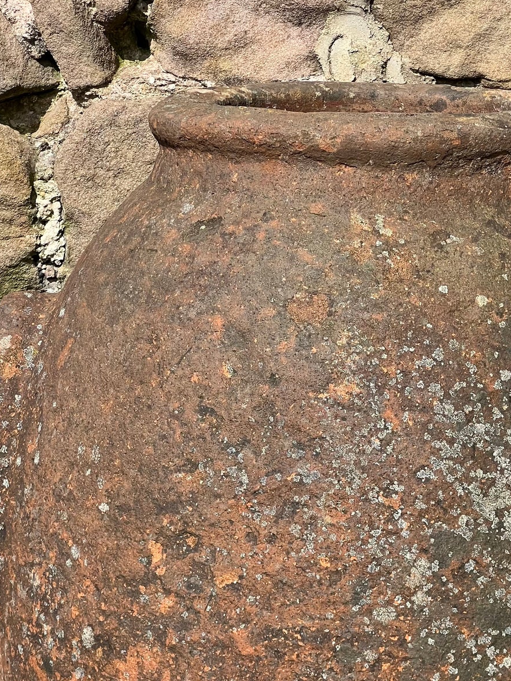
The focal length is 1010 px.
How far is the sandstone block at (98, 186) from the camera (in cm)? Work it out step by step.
Edges: (158, 97), (68, 266)
Actual span ~ 31.9 cm
Apparent span = sqrt((158 - 68)**2 + (266 - 97)**2) = 191 px
Depth = focal length * actual span / apparent span = 1010 * 31.9 / 191 = 168.7 cm
